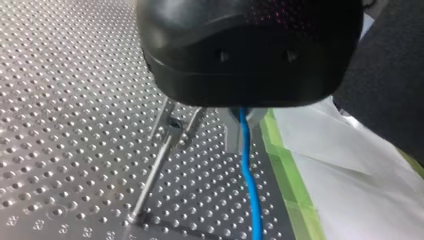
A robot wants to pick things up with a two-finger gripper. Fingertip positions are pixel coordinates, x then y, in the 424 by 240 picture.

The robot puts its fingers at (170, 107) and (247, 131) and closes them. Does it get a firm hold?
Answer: No

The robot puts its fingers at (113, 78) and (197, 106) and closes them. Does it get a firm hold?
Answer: No

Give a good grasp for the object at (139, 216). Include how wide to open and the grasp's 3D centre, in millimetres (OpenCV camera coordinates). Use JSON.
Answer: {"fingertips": [[123, 133], [212, 133]], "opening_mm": 77, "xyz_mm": [-34, 3, 238]}

